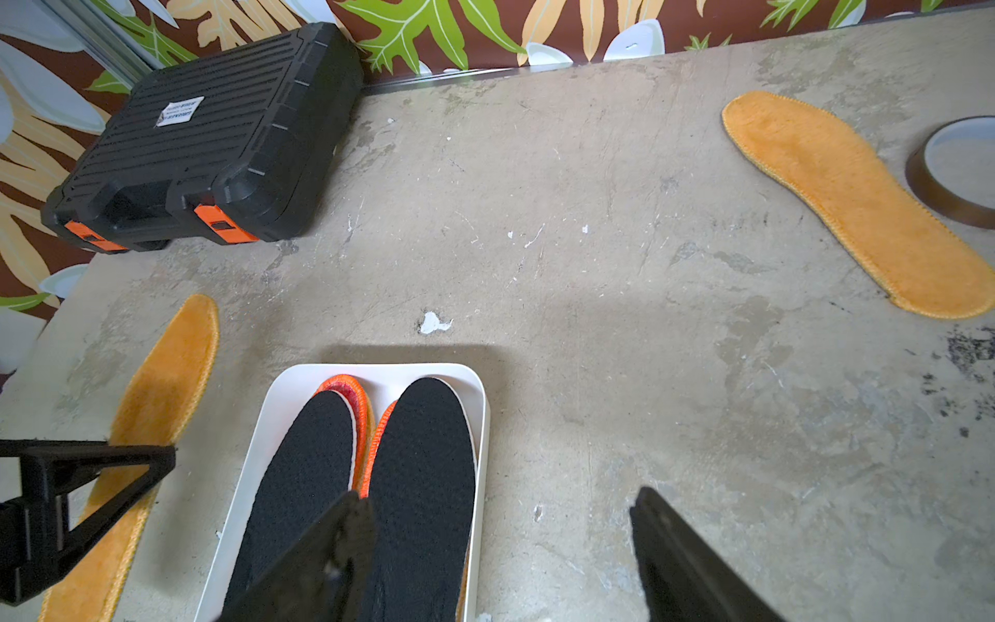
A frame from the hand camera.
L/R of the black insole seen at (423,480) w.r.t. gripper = left
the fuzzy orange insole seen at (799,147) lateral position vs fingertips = 25.7 cm right
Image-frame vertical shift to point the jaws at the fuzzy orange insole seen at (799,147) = up
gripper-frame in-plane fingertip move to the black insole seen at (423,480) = 5.0 cm left, 11.3 cm down
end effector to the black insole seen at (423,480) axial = 10.0 cm
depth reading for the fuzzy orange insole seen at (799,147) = 29.6 cm
